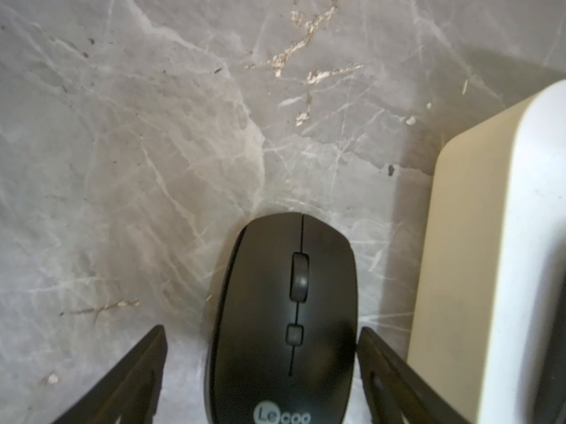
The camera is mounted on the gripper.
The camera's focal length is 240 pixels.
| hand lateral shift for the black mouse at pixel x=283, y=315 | right 1 cm |
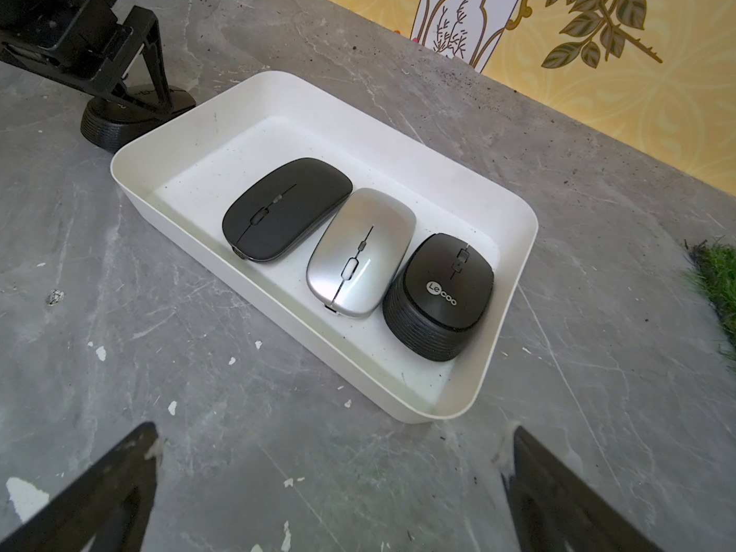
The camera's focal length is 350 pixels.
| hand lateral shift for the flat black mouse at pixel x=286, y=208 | left 3 cm |
